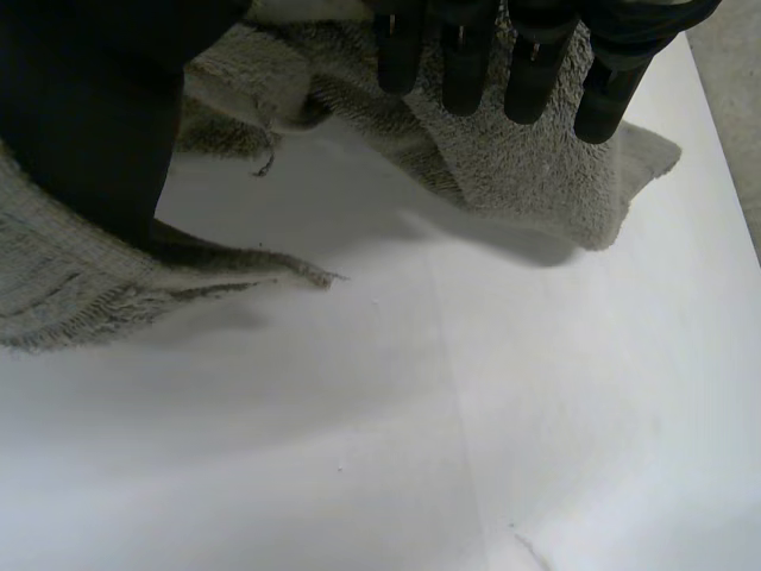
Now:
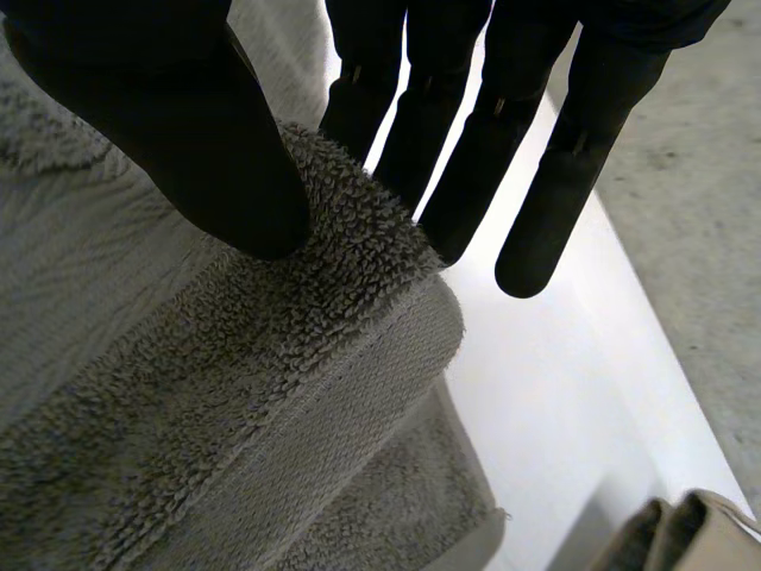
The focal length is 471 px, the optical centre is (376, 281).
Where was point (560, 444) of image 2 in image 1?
out of view
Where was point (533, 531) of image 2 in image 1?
out of view
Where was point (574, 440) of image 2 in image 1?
out of view
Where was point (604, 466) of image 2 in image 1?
out of view
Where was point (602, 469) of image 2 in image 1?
out of view
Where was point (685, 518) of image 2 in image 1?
out of view
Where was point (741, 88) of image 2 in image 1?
out of view
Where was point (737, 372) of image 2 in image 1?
out of view
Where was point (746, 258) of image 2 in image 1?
out of view
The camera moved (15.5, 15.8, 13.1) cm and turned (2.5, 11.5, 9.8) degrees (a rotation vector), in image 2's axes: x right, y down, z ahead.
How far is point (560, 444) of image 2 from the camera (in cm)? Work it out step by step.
Match in image 1: out of view, so can't triangulate
Depth ~ 27.1 cm
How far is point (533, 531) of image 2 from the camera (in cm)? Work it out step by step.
Match in image 1: out of view, so can't triangulate
Depth ~ 22.6 cm
